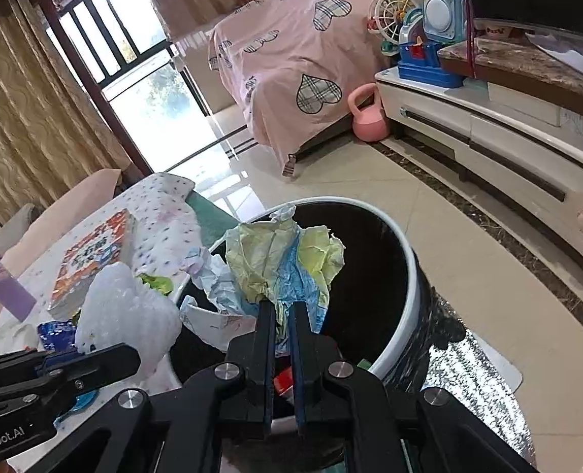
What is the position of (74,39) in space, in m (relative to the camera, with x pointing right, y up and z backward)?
(-2.526, 2.312, -2.462)

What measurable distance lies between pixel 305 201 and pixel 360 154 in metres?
1.151

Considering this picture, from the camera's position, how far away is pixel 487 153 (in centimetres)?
72.8

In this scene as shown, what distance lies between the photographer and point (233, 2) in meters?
2.665

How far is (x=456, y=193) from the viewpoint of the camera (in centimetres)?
93.3

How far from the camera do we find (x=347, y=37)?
3.705ft

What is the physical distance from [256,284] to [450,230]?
854 millimetres

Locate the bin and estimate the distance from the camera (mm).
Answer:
[411, 280], 175 mm

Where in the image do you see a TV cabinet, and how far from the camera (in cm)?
(525, 164), 59.5 cm

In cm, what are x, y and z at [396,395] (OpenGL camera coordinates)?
(2.8, -4.2, -7.2)

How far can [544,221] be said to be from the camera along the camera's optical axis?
0.606 meters

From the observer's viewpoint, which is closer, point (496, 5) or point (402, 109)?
point (496, 5)

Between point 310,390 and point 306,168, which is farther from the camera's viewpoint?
point 306,168

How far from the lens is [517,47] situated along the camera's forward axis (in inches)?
21.65

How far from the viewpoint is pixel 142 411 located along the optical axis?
0.060 meters

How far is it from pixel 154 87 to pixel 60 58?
1665 millimetres

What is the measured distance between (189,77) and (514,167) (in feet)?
11.232

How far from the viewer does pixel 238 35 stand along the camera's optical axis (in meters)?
1.563

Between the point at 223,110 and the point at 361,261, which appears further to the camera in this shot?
the point at 223,110
